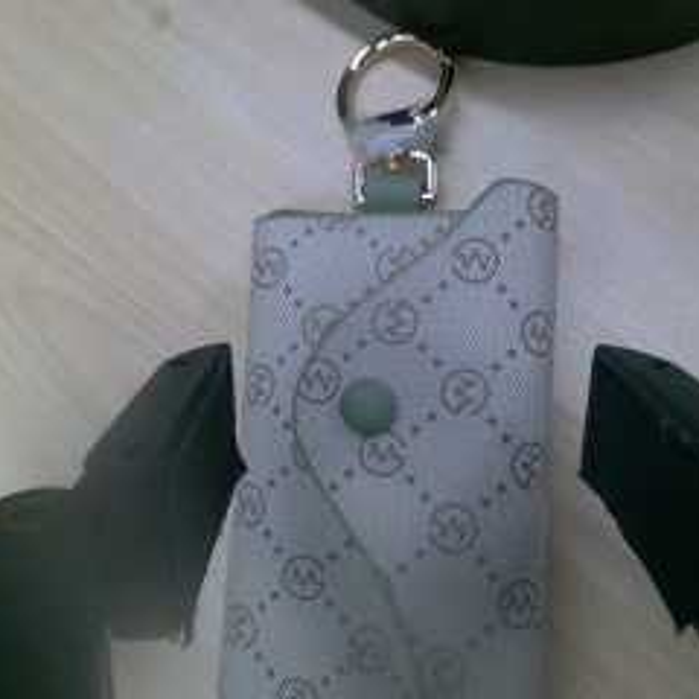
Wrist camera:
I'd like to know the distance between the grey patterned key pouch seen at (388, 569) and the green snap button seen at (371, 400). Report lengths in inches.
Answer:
About 1.2 inches.
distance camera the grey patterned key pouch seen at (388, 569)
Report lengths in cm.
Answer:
About 11.2 centimeters.
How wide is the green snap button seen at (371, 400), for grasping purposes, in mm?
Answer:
About 11 millimeters.
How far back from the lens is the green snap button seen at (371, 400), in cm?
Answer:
About 11.4 centimeters.
